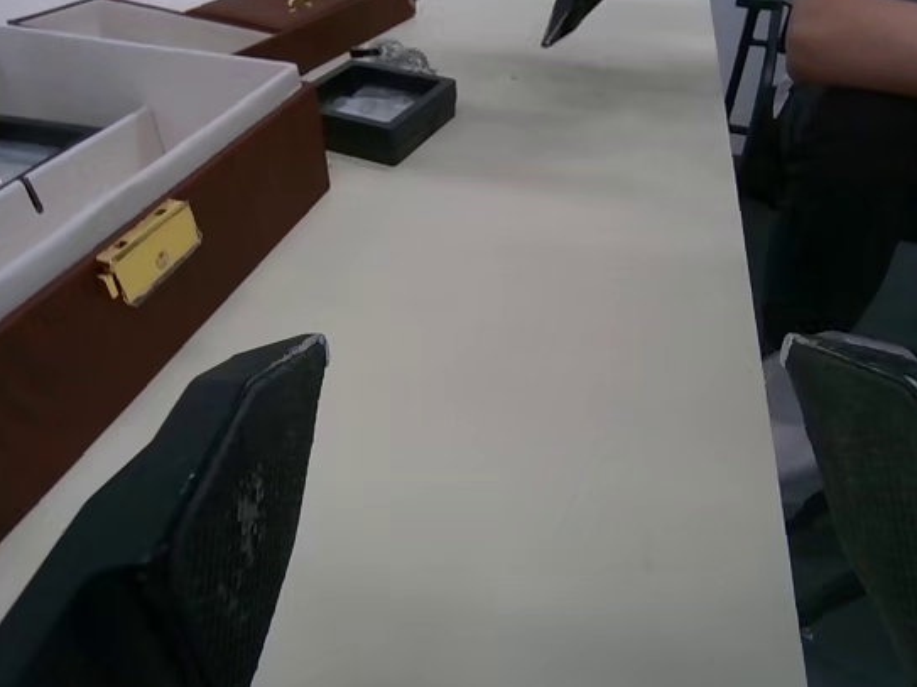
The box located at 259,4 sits seventeen inches from the camera.
